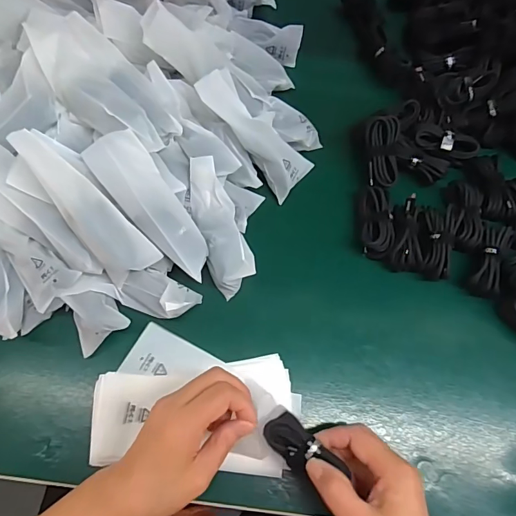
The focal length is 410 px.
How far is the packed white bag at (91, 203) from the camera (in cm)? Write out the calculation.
Endpoints: (27, 130), (139, 271)
Actual size ≈ 16.0 cm
Size in the image = √((139 - 27)² + (271 - 130)²) = 180 px
Depth = focal length · actual size / size in the image = 410 · 16.0 / 180 = 36.4 cm
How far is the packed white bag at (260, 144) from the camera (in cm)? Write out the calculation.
Endpoints: (210, 72), (295, 185)
Actual size ≈ 15.1 cm
Size in the image = √((295 - 210)² + (185 - 72)²) = 141 px
Depth = focal length · actual size / size in the image = 410 · 15.1 / 141 = 43.9 cm
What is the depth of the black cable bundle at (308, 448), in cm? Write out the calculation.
Endpoints: (278, 414), (351, 481)
Actual size ≈ 7.8 cm
Size in the image = √((351 - 278)² + (481 - 414)²) = 99 px
Depth = focal length · actual size / size in the image = 410 · 7.8 / 99 = 32.3 cm
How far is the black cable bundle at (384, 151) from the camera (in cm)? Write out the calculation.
Endpoints: (384, 114), (379, 187)
Actual size ≈ 8.0 cm
Size in the image = √((384 - 379)² + (187 - 114)²) = 73 px
Depth = focal length · actual size / size in the image = 410 · 8.0 / 73 = 44.9 cm
